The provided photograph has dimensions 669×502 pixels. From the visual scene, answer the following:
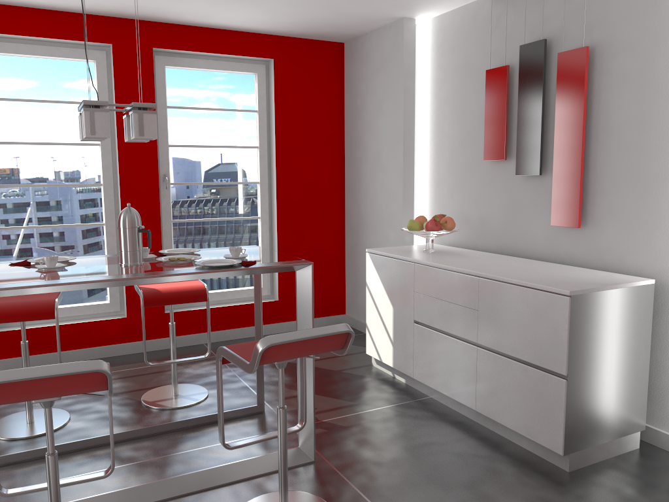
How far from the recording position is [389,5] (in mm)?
4107

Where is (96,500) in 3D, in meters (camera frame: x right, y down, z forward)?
(-1.01, 1.06, 2.47)

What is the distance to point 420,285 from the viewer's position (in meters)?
3.64

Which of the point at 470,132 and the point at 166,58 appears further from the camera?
the point at 166,58

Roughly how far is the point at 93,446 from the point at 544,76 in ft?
10.8

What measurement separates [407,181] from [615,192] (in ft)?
5.70

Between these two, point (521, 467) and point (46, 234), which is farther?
point (46, 234)

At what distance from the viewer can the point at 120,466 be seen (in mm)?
2843

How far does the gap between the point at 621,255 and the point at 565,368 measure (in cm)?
85

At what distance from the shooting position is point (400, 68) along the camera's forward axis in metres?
4.49

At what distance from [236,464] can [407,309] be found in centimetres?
153

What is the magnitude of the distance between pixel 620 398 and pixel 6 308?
10.5 feet

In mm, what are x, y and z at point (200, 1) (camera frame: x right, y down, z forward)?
(-918, -1713, 3981)

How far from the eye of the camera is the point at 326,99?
5221mm

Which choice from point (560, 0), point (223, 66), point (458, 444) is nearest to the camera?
point (458, 444)

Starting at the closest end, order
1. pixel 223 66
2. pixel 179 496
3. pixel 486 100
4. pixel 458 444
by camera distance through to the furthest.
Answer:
1. pixel 179 496
2. pixel 458 444
3. pixel 486 100
4. pixel 223 66

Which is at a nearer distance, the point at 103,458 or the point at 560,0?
the point at 103,458

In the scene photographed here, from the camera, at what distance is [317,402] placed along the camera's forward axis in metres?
3.62

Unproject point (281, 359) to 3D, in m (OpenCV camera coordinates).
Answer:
(-0.19, 0.40, 2.11)

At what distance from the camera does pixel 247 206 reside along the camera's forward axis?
512cm

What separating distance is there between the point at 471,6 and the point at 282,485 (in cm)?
336

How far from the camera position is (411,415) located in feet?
11.2

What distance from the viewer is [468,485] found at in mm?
2645
